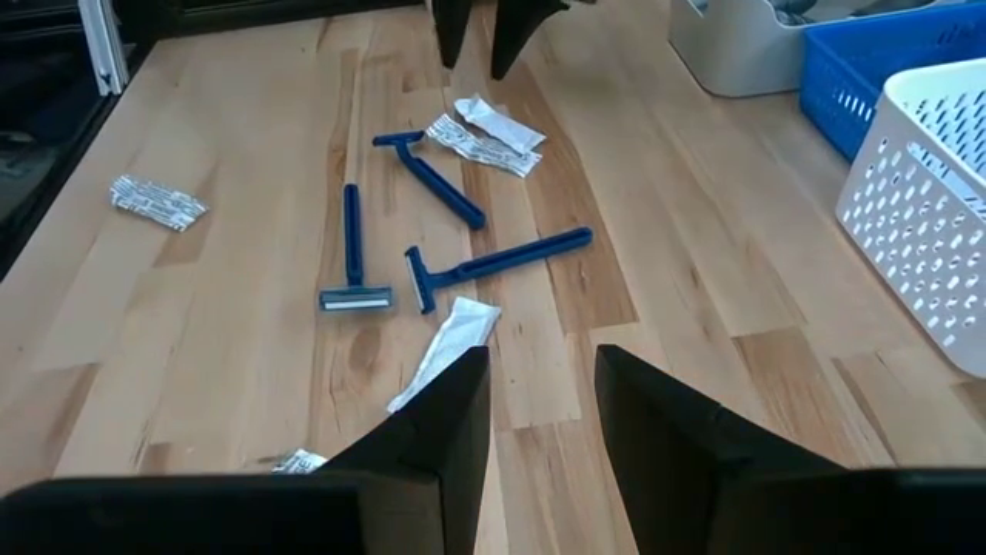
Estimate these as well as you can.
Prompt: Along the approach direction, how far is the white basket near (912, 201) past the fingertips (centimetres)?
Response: 14.8 cm.

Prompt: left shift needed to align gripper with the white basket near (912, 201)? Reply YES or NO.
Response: NO.

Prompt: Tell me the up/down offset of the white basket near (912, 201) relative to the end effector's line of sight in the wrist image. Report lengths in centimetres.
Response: 0.5 cm up.

